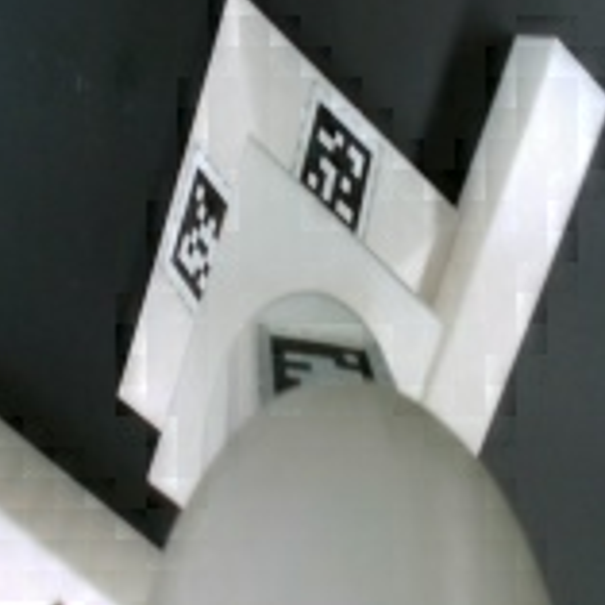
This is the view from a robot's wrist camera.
the spot at (244, 306)-the spot at (75, 394) closer to camera = the spot at (244, 306)
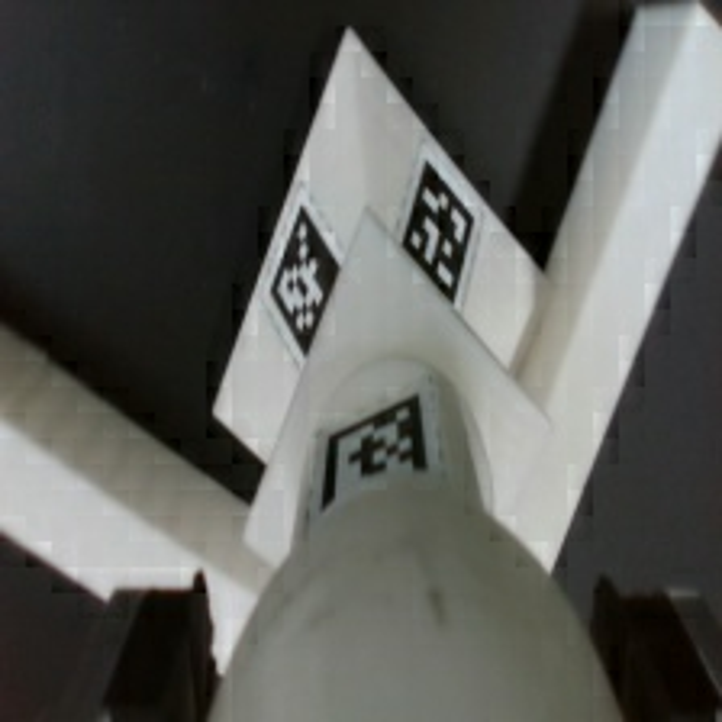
the spot at (556, 369)-the spot at (675, 672) closer to camera = the spot at (675, 672)
